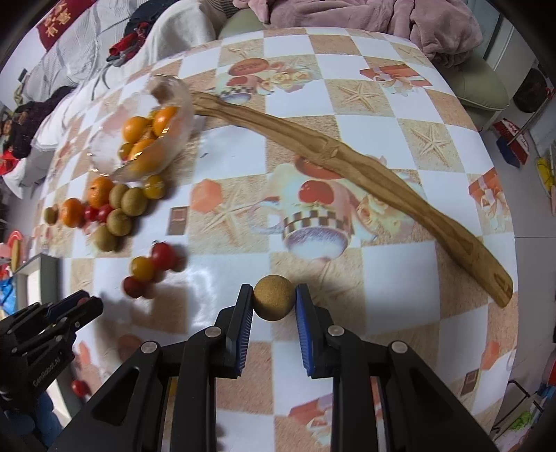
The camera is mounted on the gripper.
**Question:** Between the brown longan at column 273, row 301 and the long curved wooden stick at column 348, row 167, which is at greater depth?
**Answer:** long curved wooden stick

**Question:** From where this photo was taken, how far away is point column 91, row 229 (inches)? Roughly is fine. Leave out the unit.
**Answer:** 7

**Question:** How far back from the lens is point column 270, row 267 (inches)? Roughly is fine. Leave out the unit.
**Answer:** 6

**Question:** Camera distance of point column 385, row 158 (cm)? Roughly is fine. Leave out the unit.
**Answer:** 16

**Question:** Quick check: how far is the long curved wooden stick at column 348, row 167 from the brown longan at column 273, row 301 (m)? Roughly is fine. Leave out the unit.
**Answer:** 0.11

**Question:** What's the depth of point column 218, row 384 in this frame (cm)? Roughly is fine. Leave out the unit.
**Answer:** 13

